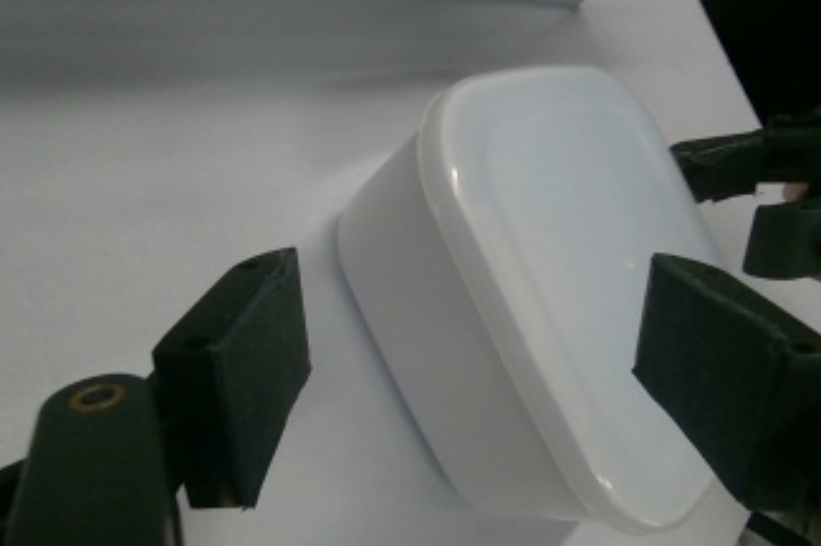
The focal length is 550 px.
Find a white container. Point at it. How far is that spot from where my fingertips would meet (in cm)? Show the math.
Where the fingertips would meet: pixel (461, 279), depth: about 10.8 cm
White container: pixel (516, 213), depth: about 13.4 cm
Forward = object depth - fingertip depth = 13.4 - 10.8 = 2.6 cm
Right of the fingertips: about 1.5 cm
Down from the fingertips: about -1.7 cm
Straight-line distance = sqrt(forward^2 + right^2 + down^2) = sqrt(2.6^2 + 1.5^2 + (-1.7)^2) = 3.4 cm
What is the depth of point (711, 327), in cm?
8.6
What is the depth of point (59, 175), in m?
0.132
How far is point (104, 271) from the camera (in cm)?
13.2
